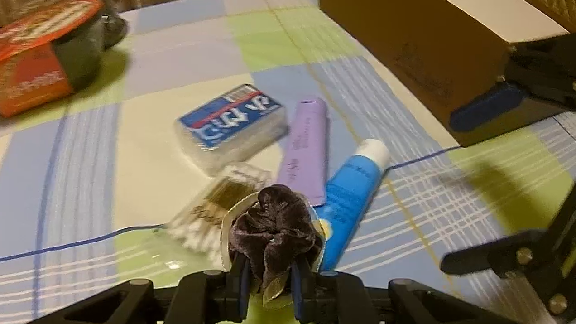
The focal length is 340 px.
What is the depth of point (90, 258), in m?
0.21
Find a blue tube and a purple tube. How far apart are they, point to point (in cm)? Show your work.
Blue tube: at (351, 188), depth ≈ 23.3 cm
Purple tube: at (303, 171), depth ≈ 24.6 cm
Offset in the image plane ≈ 3.5 cm
Depth offset = 24.6 − 23.3 = 1.3 cm
Straight-line distance = √(offset in the image plane² + depth offset²) = √(3.5² + 1.3²) = 3.7 cm
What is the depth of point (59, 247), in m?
0.22
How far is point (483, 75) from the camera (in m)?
0.24
